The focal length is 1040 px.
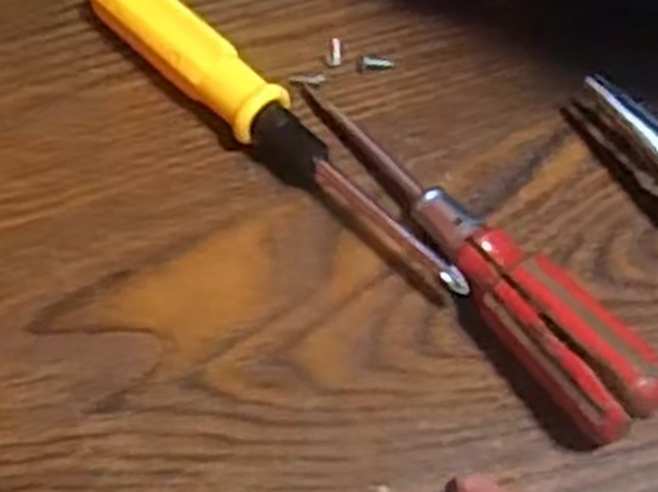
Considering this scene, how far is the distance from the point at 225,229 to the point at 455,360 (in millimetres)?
77

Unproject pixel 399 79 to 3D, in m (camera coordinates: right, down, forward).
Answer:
(0.023, -0.054, 0.334)

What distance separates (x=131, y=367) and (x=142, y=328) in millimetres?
12

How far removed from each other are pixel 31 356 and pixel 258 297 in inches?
2.55

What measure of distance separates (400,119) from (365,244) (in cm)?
4.7

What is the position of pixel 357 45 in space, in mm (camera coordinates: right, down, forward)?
(9, -66, 338)

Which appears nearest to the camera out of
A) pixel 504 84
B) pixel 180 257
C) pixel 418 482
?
pixel 418 482

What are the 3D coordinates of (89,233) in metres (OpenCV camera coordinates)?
(-0.071, -0.004, 0.306)

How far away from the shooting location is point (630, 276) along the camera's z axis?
30.0cm

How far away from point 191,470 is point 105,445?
0.024m

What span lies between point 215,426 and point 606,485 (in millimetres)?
102

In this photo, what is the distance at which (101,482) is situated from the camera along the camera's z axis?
0.270 meters

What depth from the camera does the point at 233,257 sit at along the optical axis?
301 millimetres

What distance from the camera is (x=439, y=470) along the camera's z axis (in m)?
0.272

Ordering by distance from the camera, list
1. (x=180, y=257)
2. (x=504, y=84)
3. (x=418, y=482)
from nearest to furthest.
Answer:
(x=418, y=482) < (x=180, y=257) < (x=504, y=84)

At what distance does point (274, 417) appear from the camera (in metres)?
0.278

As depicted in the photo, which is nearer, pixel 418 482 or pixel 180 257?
pixel 418 482

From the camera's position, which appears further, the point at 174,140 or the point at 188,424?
the point at 174,140

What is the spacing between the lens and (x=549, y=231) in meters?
0.307

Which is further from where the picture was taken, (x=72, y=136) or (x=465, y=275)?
(x=72, y=136)

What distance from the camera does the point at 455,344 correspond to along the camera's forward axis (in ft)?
0.947

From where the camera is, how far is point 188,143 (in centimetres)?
32.1

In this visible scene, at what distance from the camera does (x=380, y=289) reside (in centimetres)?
29.6
